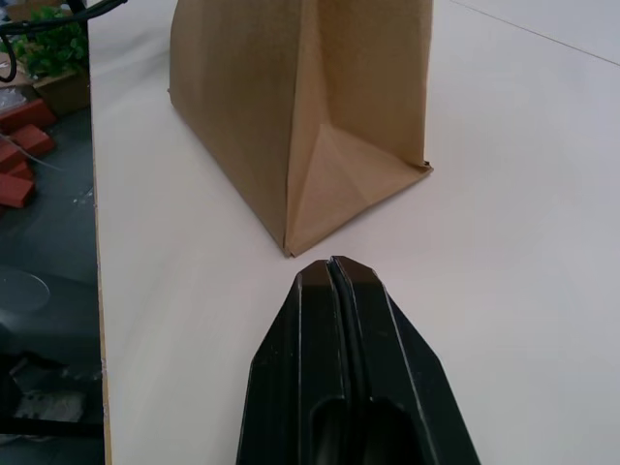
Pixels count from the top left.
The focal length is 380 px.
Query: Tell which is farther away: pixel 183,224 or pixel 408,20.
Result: pixel 183,224
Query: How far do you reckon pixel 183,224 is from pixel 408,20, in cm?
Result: 14.3
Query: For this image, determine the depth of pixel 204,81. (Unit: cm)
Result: 20.5
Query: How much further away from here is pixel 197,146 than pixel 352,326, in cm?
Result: 18.5
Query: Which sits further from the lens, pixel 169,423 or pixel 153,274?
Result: pixel 153,274
